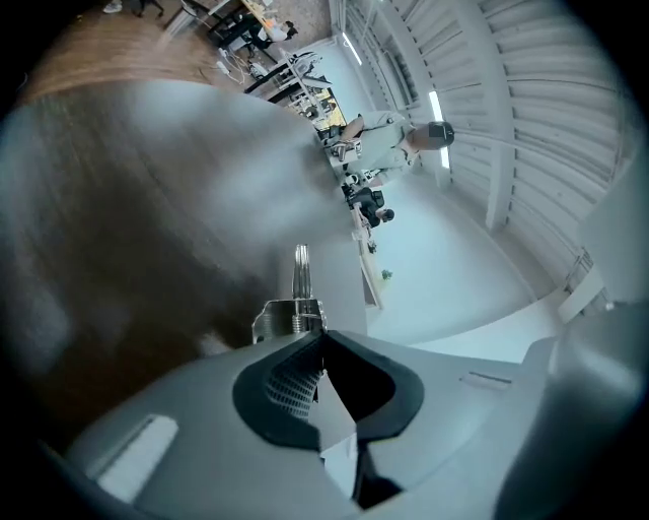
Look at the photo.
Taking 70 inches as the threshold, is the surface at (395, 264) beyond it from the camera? yes
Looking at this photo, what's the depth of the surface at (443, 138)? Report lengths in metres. 0.665 metres
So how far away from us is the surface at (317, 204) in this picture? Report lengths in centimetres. 43.0 centimetres
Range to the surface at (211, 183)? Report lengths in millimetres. 124 millimetres
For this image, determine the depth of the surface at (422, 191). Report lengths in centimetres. 316.7 centimetres
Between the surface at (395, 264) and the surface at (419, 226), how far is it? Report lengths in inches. 37.8 inches
